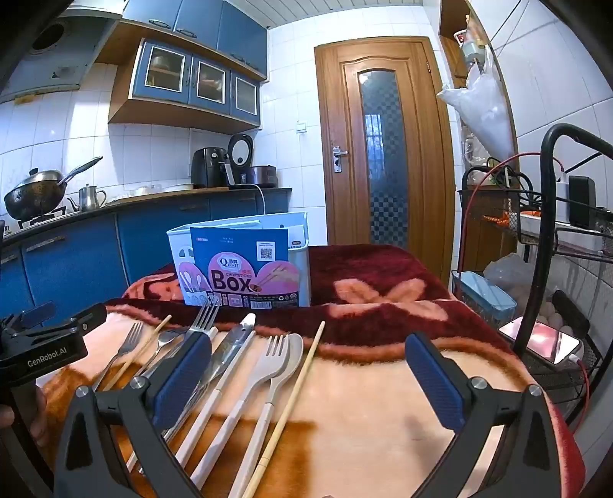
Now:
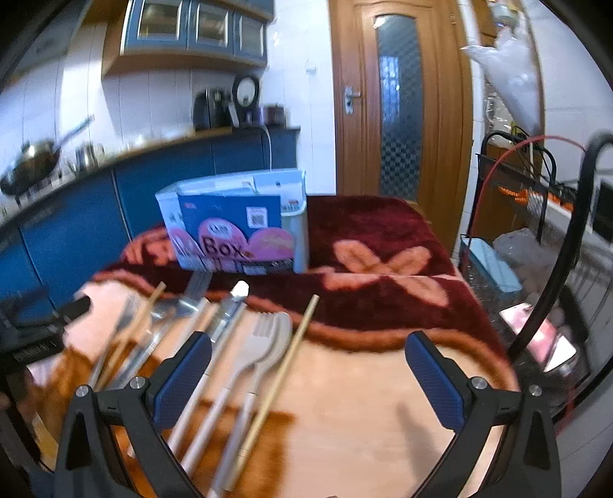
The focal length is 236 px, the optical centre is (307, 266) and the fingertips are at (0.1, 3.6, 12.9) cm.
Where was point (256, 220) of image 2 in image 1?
[265, 254]
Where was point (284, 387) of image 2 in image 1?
[300, 399]
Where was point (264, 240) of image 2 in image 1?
[271, 273]
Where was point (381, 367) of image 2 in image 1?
[395, 374]
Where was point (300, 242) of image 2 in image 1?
[304, 276]
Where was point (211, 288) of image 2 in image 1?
[219, 320]
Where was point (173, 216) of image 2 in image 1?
[183, 252]
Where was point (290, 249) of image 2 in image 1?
[296, 283]
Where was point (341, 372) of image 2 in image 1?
[357, 381]
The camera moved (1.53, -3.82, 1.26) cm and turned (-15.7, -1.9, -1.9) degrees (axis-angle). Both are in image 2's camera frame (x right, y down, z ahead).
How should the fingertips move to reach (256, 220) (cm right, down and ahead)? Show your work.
Same point in image 1: (265, 254)
Lens distortion: small
Corrected for the turn = (265, 254) rotated by (15.7, 1.9, 1.9) degrees = (273, 185)
Parallax in y = 185 − 220 = -35 px
Pixels from centre = 185 − 266 = -81 px
Depth = (focal length × move down − pixels from centre × move ahead) ÷ parallax = (236 × (-3.82) − (-81) × 1.26) ÷ (-35) = (-901.52 − (-102.06)) ÷ (-35) = -799.46 ÷ (-35) = 22.8 cm
Right of the camera = (x − centre x) × depth ÷ focal length = (256 − 307) × 22.8 ÷ 236 = -4.9 cm
Down from the camera = (y − centre y) × depth ÷ focal length = (220 − 266) × 22.8 ÷ 236 = -4.4 cm
From the fingertips = (right, down, depth) − fingertips = (-4.9, -4.4, 22.8) − (0.1, 3.6, 12.9) = (-5.0, -8.0, 9.9) cm
Would closing now pinch that exact spot? no
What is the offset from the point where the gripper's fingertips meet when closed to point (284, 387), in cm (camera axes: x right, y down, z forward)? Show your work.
Same point in image 1: (300, 399)
Lens distortion: noticeable, but triangulation still works here
Corrected for the turn = (300, 399) rotated by (15.7, 1.9, 1.9) degrees = (305, 323)
Parallax in y = 323 − 387 = -64 px
Pixels from centre = 323 − 266 = 57 px
Depth = (focal length × move down − pixels from centre × move ahead) ÷ parallax = (236 × (-3.82) − 57 × 1.26) ÷ (-64) = (-901.52 − 71.82) ÷ (-64) = -973.34 ÷ (-64) = 15.2 cm
Right of the camera ≈ -1.7 cm
Down from the camera ≈ 8.7 cm
From the fingertips = (right, down, depth) − fingertips = (-1.7, 8.7, 15.2) − (0.1, 3.6, 12.9) = (-1.8, 5.1, 2.3) cm
Would closing now pinch that exact spot? no
